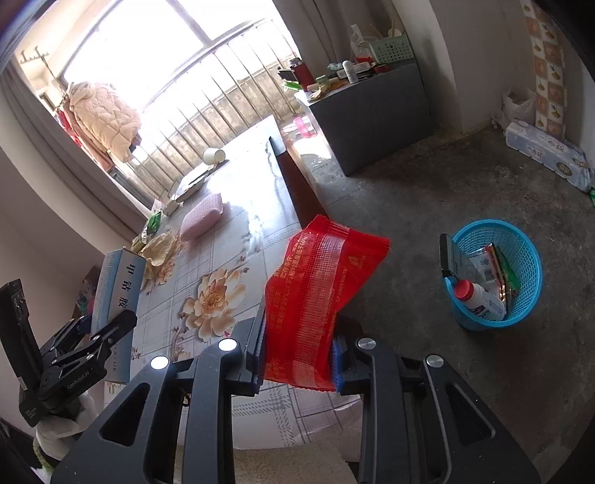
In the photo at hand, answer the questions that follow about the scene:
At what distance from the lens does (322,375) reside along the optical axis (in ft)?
0.278

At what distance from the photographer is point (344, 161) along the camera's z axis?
1009mm

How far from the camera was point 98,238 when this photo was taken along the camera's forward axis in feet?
3.345

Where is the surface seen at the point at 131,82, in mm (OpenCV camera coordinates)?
(-1609, -1602, 1368)

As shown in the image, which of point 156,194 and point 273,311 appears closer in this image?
point 273,311

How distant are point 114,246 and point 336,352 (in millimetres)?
1571

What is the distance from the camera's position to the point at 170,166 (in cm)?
213.8

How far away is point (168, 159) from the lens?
2065 mm

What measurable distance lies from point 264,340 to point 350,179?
105.8cm

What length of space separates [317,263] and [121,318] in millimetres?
180

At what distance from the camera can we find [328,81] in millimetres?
812

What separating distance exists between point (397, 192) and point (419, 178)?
0.126 m

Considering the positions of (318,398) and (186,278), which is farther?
(186,278)

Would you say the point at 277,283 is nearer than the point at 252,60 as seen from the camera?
Yes

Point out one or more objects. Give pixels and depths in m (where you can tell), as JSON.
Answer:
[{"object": "bare floor", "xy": [428, 223], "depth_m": 0.712}, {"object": "red cap", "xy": [463, 290], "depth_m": 0.334}, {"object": "basket", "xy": [521, 268]}, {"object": "red wrapper", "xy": [316, 309], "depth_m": 0.092}]

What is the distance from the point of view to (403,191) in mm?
850

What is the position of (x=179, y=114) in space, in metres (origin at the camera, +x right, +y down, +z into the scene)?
(-1.121, -1.277, 1.755)

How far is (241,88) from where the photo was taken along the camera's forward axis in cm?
171.8
